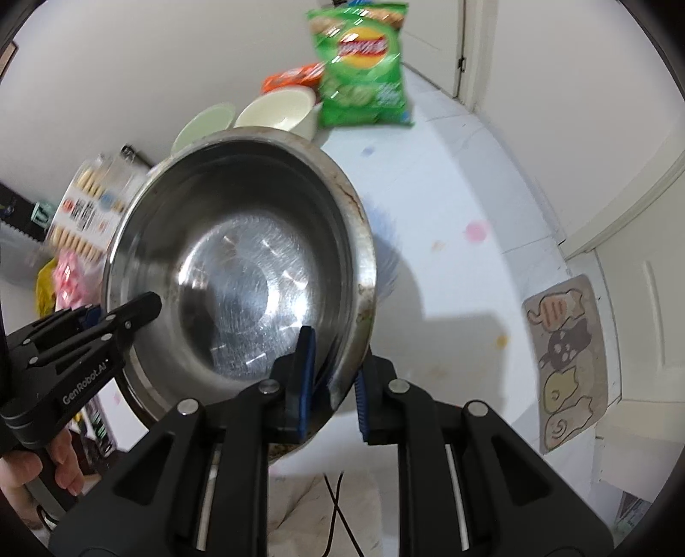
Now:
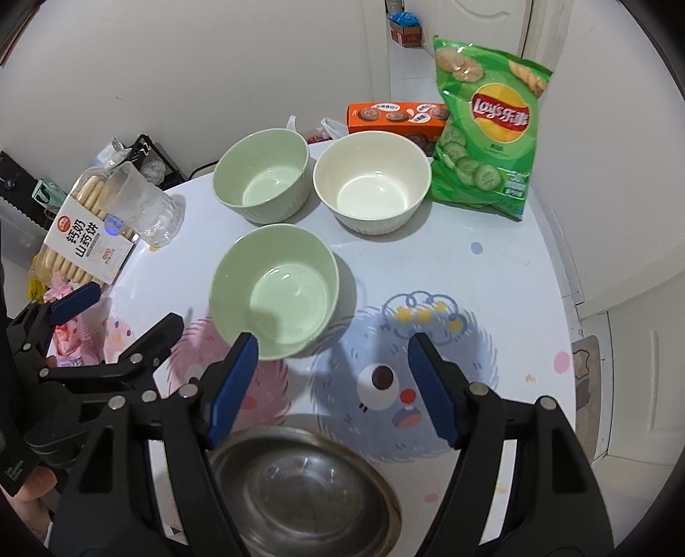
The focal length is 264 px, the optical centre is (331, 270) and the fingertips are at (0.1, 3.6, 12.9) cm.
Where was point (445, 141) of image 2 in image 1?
[325, 80]
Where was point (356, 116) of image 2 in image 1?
[267, 86]
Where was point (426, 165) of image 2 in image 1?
[307, 99]
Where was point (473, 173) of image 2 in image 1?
[348, 95]
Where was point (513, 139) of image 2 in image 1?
[377, 63]
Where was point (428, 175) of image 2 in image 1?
[308, 104]
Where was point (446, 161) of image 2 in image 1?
[329, 94]
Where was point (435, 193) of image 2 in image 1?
[330, 120]
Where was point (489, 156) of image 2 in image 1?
[358, 80]
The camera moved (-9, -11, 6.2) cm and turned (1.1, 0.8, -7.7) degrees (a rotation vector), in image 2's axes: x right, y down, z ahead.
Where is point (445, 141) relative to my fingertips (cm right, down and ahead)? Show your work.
In image 1: (325, 80)
Lens distortion: too large to triangulate
Estimated depth ~ 21.4 cm
Right of the camera ~ 11.0 cm
Down from the camera ~ -12.3 cm
Offset = (right, down, depth) - fingertips = (11.0, -12.3, 21.4) - (0.1, 3.6, 12.9) = (10.9, -15.9, 8.5) cm
Between the fingers? no
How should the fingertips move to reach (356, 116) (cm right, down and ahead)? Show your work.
In image 1: (267, 86)
Lens distortion: too large to triangulate
Estimated depth ~ 26.3 cm
Right of the camera ~ 2.8 cm
Down from the camera ~ -17.4 cm
Offset = (right, down, depth) - fingertips = (2.8, -17.4, 26.3) - (0.1, 3.6, 12.9) = (2.7, -21.0, 13.4) cm
Between the fingers? no
